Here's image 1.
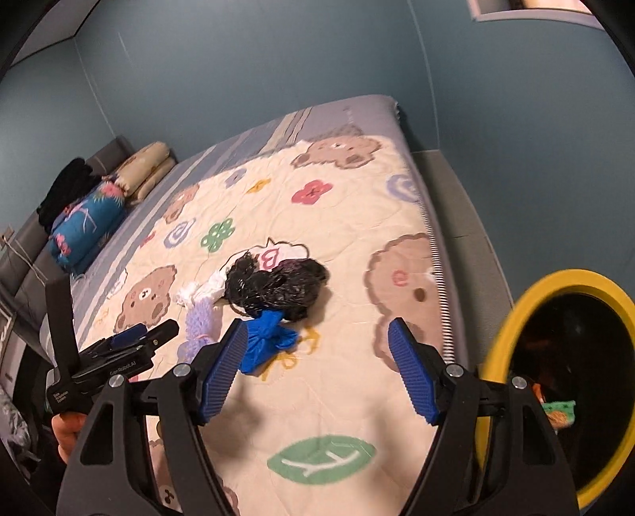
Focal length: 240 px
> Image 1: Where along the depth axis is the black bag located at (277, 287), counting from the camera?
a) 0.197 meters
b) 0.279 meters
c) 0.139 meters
b
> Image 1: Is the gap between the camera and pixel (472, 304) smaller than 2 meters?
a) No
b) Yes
b
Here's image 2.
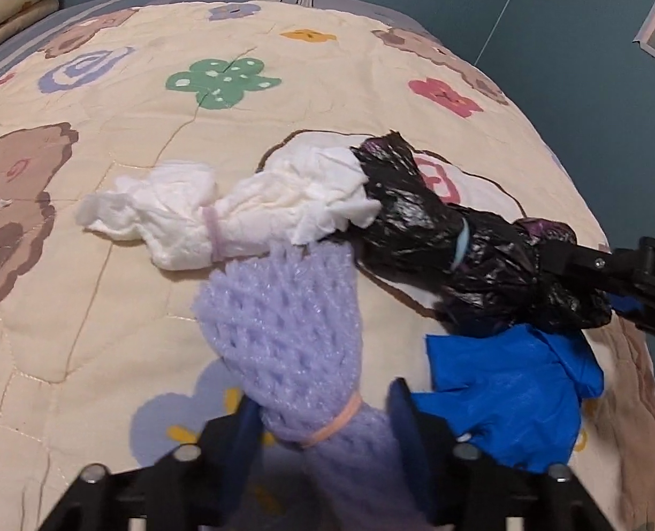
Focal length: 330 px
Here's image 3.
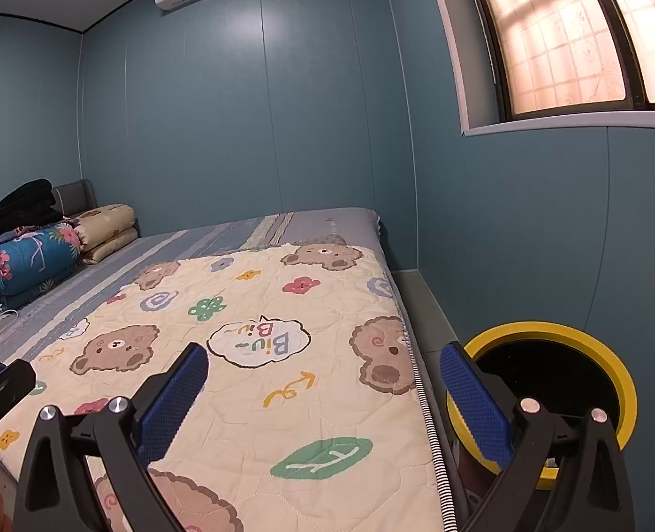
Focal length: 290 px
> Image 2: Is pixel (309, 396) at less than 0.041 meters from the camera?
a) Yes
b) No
b
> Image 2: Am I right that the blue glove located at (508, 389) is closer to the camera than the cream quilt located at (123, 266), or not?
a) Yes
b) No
a
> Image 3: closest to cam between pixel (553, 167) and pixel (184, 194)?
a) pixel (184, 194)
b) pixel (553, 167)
b
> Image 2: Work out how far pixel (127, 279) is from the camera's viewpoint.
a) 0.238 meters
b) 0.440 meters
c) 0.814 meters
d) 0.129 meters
d
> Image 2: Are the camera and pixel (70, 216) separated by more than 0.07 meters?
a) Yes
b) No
a
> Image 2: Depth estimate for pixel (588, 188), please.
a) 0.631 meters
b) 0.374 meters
a
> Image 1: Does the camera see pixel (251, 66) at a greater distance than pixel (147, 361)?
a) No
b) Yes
b
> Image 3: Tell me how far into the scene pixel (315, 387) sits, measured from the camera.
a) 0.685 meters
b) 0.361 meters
b
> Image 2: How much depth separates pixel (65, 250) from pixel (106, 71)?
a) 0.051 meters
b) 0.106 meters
b
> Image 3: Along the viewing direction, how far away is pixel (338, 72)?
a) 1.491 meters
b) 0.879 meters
a
